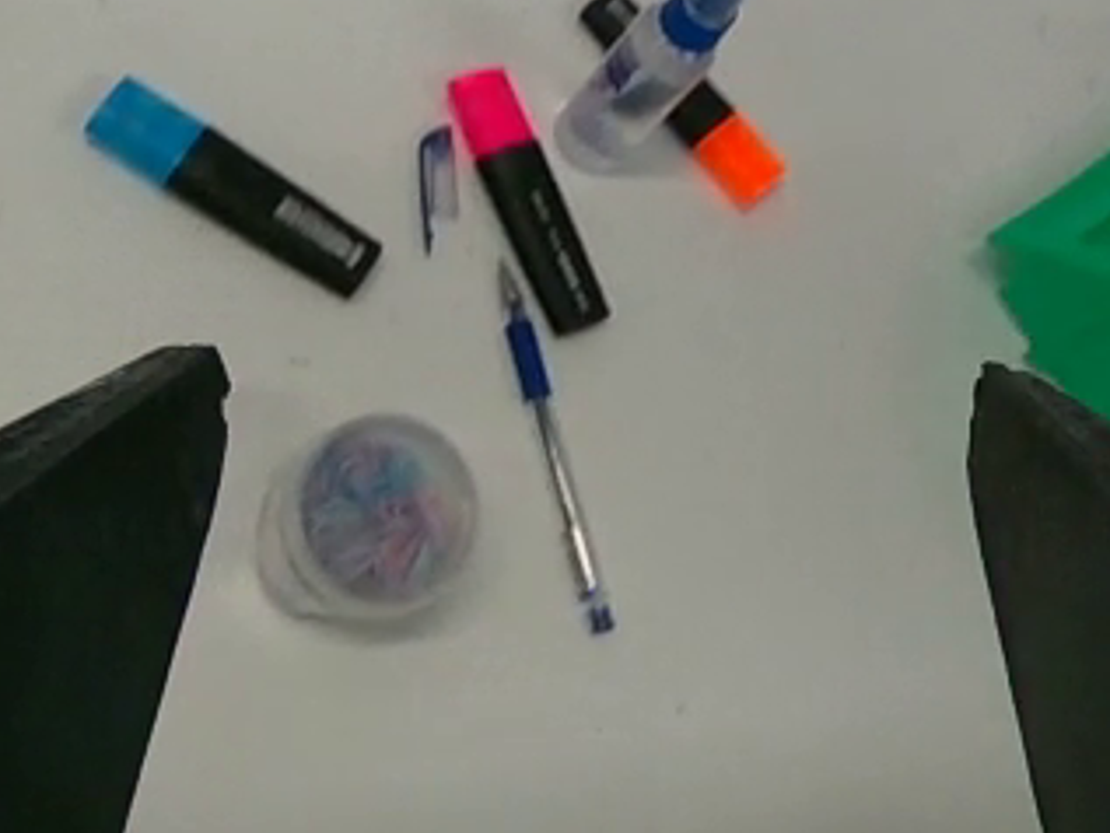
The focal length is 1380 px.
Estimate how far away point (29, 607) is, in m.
0.104
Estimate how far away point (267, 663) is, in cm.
42.5
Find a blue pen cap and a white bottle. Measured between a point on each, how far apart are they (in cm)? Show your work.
Blue pen cap: at (141, 127), depth ≈ 45.5 cm
White bottle: at (663, 50), depth ≈ 46.9 cm
Difference in the image plane ≈ 17.5 cm
Depth difference = 46.9 − 45.5 = 1.4 cm
Distance = √(difference in the image plane² + depth difference²) = √(17.5² + 1.4²) = 17.6 cm
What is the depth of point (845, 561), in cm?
52.2
